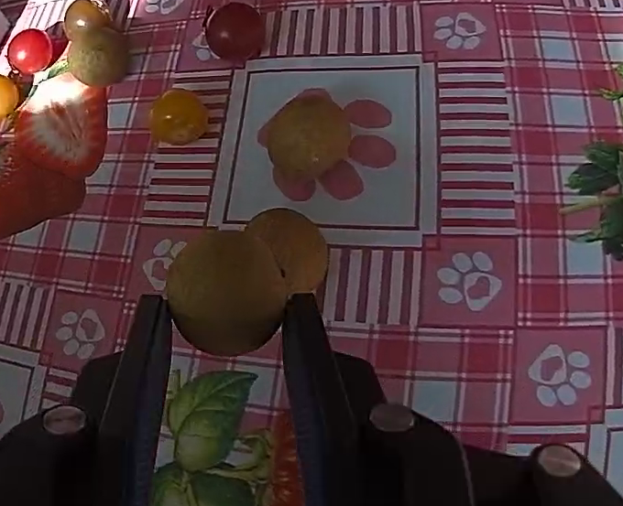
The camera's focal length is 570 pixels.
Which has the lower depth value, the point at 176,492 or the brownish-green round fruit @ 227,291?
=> brownish-green round fruit @ 227,291
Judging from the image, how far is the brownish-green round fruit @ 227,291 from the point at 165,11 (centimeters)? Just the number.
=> 16.6
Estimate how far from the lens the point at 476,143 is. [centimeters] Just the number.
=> 18.0
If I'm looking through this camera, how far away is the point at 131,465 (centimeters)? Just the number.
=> 7.5
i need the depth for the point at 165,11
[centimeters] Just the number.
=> 22.6
